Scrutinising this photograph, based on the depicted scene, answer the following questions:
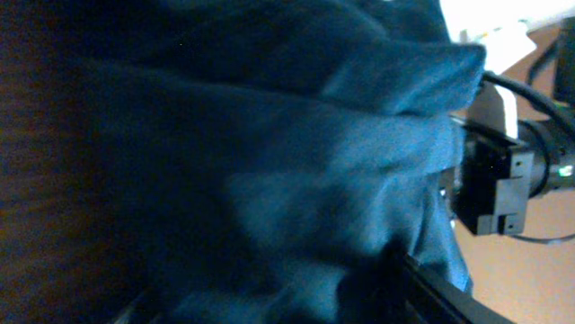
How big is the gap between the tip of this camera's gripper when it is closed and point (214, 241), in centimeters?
3.1

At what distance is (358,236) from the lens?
0.08 m

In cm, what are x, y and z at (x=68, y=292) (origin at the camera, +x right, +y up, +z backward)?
(-5.5, -3.2, -7.2)

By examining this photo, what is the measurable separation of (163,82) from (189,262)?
1.82 inches

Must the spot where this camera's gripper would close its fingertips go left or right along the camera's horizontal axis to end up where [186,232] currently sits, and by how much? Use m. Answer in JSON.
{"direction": "left", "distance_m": 0.025}

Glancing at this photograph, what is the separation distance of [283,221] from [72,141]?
0.204 feet

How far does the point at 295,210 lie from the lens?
0.07 meters

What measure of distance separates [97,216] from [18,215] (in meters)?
0.02

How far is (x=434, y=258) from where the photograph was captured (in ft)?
0.31

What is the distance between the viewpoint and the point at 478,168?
205 millimetres

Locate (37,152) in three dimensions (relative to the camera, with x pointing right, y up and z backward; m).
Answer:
(-0.064, 0.003, -0.073)

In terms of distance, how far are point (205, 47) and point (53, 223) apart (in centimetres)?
5.9

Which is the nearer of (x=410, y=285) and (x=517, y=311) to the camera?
(x=410, y=285)

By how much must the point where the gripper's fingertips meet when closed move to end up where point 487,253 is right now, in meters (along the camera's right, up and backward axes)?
(0.541, -0.212, -0.688)

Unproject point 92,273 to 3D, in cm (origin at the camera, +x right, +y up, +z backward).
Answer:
(-5.3, -3.0, -7.7)

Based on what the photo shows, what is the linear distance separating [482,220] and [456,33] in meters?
0.64

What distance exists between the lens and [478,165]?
20.5 centimetres

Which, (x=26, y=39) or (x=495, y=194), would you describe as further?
(x=495, y=194)

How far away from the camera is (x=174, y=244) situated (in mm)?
75

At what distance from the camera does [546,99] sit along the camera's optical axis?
0.20 meters

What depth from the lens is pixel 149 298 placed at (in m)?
0.07

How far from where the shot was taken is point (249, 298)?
0.08 m

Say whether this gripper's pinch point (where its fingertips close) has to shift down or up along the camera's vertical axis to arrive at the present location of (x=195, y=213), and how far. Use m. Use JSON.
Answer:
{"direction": "up", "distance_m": 0.021}

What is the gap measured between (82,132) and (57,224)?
2.6cm

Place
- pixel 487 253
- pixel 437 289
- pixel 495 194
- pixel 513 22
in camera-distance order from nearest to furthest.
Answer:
1. pixel 437 289
2. pixel 495 194
3. pixel 513 22
4. pixel 487 253

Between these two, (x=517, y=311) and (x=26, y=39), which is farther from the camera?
(x=517, y=311)

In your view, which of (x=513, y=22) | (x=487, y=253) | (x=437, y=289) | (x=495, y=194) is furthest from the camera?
(x=487, y=253)
